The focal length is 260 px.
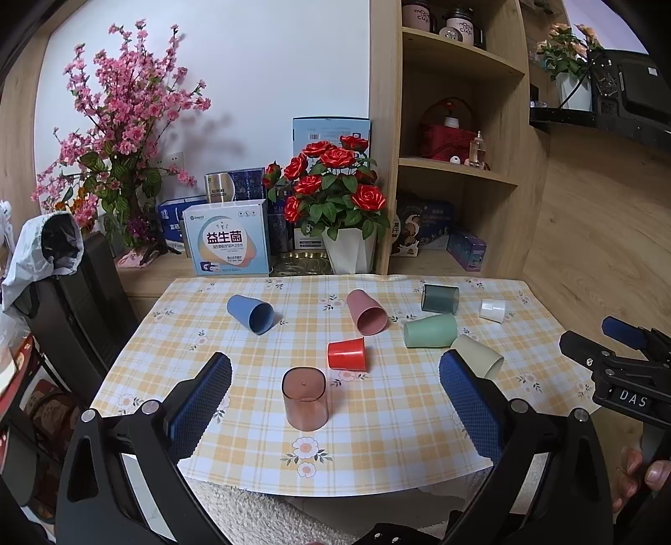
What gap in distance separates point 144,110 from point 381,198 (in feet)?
2.610

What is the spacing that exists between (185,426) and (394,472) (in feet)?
1.115

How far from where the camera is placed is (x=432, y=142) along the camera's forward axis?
2.417ft

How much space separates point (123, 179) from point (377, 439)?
1.130 metres

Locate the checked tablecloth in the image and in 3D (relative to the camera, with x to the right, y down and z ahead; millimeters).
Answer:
[378,436], at (68, 241, 338)

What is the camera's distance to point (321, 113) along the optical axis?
0.800 metres

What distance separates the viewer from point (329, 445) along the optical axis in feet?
1.071

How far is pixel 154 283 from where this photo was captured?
30.03 inches

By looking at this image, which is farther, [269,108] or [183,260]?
[183,260]

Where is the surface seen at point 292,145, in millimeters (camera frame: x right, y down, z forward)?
(-153, -494, 860)

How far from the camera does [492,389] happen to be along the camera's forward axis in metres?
0.077

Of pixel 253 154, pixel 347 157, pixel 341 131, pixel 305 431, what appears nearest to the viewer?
pixel 305 431

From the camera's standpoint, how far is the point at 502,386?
1.302ft

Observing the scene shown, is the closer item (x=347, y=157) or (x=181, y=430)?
(x=181, y=430)

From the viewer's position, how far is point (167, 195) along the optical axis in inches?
36.11

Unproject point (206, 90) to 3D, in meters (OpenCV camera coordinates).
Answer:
(-0.497, -0.734, 0.718)

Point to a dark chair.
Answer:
[80,302]

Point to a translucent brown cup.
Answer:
(305, 398)

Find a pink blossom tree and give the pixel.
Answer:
(122, 138)

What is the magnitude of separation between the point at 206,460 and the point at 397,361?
0.386m

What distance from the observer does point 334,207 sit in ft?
1.847
